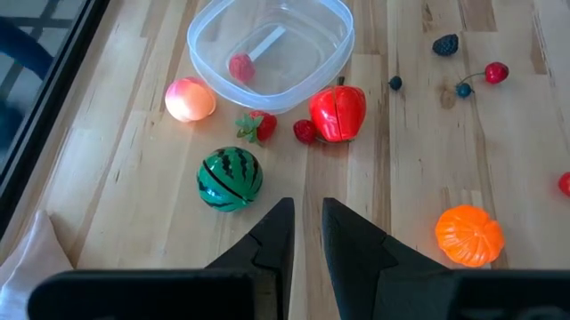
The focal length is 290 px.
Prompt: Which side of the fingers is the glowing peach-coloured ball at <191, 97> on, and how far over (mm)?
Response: 114 mm left or so.

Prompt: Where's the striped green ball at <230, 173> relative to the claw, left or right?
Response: Left, no doubt.

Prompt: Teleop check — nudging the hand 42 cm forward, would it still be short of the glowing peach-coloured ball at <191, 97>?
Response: no

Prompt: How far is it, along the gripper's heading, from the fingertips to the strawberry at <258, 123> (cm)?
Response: Estimated 20.2 cm.

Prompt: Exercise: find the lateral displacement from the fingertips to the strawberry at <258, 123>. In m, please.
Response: Approximately 0.041 m left.

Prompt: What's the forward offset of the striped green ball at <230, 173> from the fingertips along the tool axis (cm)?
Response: That'd be 13.6 cm.

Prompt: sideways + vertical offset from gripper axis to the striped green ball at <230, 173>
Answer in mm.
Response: The gripper should go 60 mm left and 39 mm down.

